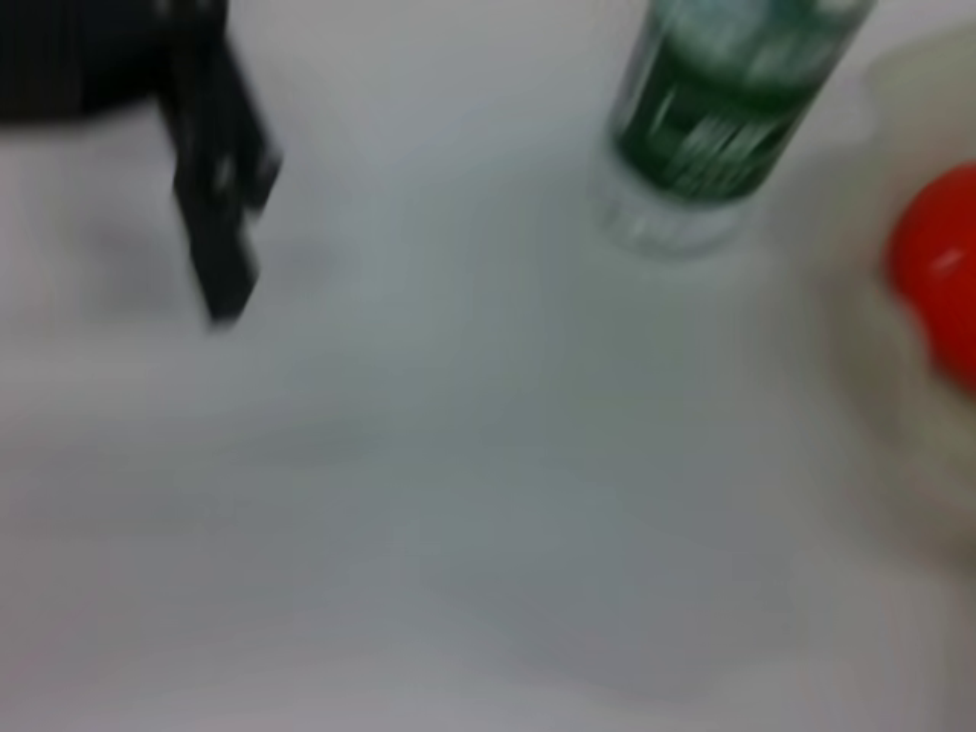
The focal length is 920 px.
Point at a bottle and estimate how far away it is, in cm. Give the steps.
Position in the image: (717, 124)
Edges: (633, 50), (787, 147)
Size in pixels = √((787 - 633)² + (147 - 50)²) = 182 px
Physical size ≈ 5.8 cm
Depth = focal length · physical size / size in pixels = 920 · 5.8 / 182 = 29.3 cm
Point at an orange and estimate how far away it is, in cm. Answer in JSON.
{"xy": [938, 260], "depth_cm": 30.4}
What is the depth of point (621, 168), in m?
0.32
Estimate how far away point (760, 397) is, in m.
0.33
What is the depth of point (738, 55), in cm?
26.1
